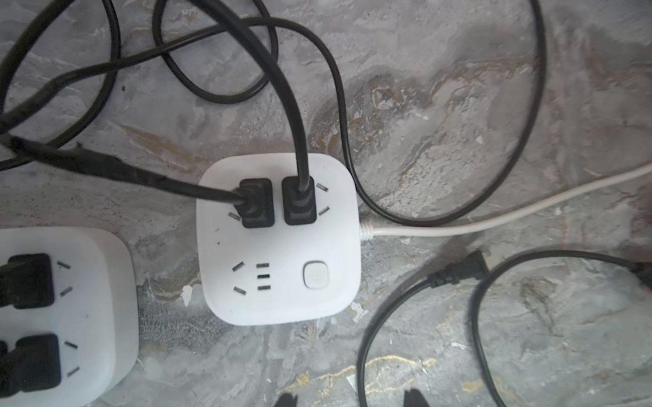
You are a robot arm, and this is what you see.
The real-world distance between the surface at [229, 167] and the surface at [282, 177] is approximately 3.1 cm.
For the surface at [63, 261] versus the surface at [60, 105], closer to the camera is the surface at [63, 261].
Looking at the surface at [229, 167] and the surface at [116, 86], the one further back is the surface at [116, 86].
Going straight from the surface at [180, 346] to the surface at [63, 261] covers 8.0 cm.
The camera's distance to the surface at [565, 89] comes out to 24.4 cm.
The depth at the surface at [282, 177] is 19.0 cm.
